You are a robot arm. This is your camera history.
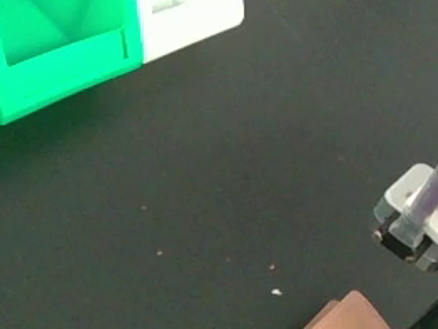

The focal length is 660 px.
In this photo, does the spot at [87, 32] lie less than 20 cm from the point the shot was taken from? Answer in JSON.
{"answer": false}
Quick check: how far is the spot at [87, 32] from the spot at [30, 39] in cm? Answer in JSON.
{"answer_cm": 3.9}
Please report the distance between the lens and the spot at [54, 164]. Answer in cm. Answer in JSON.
{"answer_cm": 39.6}
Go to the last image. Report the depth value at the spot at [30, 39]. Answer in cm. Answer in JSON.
{"answer_cm": 44.8}
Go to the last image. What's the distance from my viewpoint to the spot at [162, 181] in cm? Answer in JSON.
{"answer_cm": 42.8}
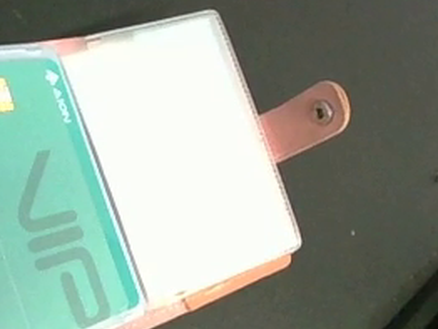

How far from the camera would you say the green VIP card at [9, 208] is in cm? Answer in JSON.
{"answer_cm": 18.5}
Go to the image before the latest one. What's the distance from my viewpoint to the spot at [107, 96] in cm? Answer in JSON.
{"answer_cm": 45.3}
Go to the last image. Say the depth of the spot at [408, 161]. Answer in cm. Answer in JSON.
{"answer_cm": 36.4}
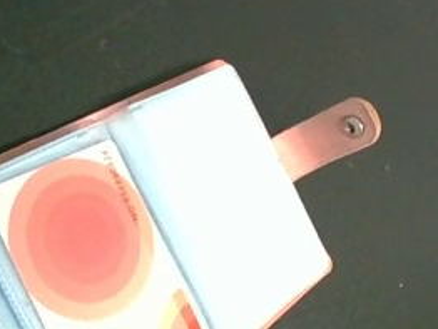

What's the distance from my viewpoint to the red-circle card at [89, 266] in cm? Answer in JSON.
{"answer_cm": 20.9}
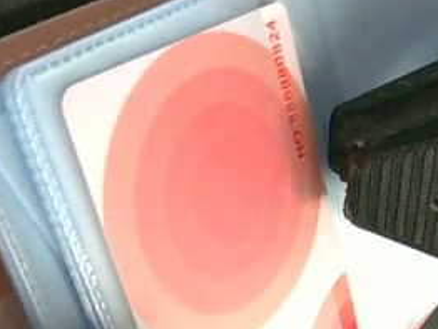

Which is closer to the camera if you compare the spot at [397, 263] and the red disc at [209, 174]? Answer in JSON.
{"answer": "red disc at [209, 174]"}
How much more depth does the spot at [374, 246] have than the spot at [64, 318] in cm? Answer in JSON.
{"answer_cm": 5.7}
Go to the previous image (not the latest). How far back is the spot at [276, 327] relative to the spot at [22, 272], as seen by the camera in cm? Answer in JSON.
{"answer_cm": 7.4}
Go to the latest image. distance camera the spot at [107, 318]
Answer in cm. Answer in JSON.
{"answer_cm": 9.5}
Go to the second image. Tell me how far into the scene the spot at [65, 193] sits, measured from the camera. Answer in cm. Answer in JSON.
{"answer_cm": 20.1}
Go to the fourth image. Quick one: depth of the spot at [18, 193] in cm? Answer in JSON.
{"answer_cm": 8.6}
